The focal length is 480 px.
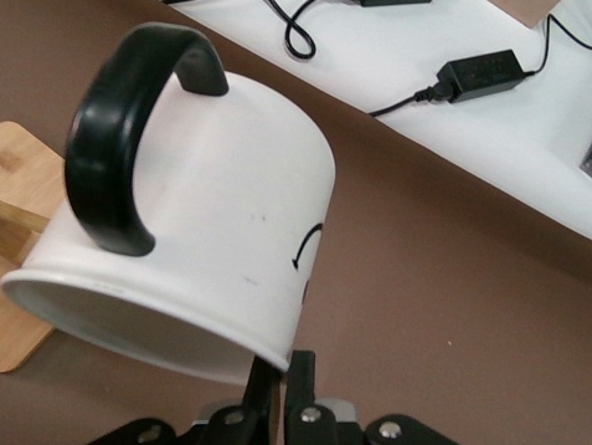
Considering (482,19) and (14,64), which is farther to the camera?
(482,19)

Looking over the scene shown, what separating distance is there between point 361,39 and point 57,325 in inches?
20.89

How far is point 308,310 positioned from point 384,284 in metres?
0.084

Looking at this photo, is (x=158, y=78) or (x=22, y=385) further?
(x=22, y=385)

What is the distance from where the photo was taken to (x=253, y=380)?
0.143m

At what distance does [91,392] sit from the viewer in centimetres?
40.2

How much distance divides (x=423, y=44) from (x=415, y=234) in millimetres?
269

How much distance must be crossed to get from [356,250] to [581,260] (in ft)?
0.936

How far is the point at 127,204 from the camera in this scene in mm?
101

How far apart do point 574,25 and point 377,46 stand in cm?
34.6

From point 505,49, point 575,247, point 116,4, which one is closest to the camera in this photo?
point 116,4

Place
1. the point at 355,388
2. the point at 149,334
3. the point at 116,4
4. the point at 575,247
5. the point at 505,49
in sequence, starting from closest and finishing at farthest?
1. the point at 149,334
2. the point at 355,388
3. the point at 116,4
4. the point at 575,247
5. the point at 505,49

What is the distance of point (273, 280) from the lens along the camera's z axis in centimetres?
13.7

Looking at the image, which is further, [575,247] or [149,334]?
[575,247]

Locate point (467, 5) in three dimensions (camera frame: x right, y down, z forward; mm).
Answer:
(242, -306, 653)

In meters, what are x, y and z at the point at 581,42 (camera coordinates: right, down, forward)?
(0.431, -0.271, 0.691)

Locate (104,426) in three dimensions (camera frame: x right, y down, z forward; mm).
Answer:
(-152, 163, 397)

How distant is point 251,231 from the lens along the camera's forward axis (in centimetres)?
13.3

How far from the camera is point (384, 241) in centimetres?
50.3

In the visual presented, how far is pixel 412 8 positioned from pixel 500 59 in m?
0.135

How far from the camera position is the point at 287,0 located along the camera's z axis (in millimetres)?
578

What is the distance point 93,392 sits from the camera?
40.2 cm

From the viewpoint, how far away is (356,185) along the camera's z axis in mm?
514
